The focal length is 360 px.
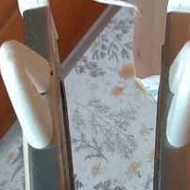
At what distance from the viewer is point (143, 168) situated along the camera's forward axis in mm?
501

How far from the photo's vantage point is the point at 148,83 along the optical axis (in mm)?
240

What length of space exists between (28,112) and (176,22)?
4.5 cm

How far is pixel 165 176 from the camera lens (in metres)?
0.08

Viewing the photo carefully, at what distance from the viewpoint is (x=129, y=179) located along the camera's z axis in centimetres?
50.4

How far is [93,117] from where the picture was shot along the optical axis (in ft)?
1.92

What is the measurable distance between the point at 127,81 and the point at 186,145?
1.657 ft

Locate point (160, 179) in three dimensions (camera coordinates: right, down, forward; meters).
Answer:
(0.015, 0.019, 0.080)

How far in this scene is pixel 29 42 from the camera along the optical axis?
0.09 metres

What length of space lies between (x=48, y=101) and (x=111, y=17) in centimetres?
60.5

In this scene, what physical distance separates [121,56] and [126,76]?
1.73 inches

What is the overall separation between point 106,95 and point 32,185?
51.5cm

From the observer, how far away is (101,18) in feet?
2.41

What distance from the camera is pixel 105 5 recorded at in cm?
74.2

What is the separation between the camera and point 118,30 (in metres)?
0.64

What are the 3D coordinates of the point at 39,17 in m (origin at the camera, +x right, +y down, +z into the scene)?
(-0.014, -0.020, 0.094)

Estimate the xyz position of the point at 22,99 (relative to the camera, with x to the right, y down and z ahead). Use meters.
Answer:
(-0.016, 0.001, 0.078)
